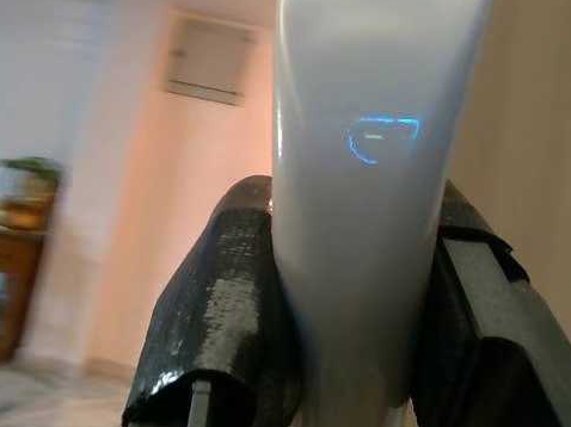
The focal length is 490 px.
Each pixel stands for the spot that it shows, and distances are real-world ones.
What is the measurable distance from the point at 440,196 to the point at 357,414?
0.034 m

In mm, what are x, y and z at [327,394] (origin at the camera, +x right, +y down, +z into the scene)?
(6, 25, 69)

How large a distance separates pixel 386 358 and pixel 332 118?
0.033m

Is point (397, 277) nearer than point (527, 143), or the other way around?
point (397, 277)

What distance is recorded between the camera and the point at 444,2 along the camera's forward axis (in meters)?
0.060

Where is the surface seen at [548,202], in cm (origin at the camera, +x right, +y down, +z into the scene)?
(45.3, -2.0, 85.4)

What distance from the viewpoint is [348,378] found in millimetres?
68

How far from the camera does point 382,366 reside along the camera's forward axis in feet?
0.221

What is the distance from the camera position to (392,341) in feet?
0.215

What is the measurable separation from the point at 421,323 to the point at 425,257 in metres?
0.010

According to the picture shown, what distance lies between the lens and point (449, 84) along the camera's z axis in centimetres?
6.0

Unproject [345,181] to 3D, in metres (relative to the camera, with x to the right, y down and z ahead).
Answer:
(0.007, -0.004, 0.058)

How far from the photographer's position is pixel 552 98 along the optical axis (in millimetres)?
853

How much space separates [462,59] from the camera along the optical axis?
0.061 m

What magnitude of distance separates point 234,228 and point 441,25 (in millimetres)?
37

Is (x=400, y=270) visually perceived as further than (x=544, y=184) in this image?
No

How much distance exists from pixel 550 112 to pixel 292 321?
0.932 m

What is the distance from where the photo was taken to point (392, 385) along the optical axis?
7.0 cm

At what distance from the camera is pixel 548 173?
85.4cm

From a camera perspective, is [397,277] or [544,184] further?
[544,184]
